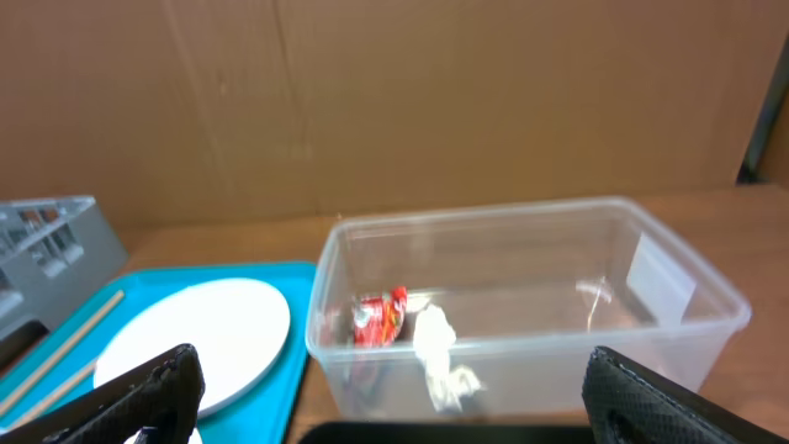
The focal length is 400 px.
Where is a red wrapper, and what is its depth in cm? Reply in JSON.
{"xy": [379, 312], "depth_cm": 42.6}
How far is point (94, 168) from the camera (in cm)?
64.4
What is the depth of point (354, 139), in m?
0.613
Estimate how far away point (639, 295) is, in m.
0.406
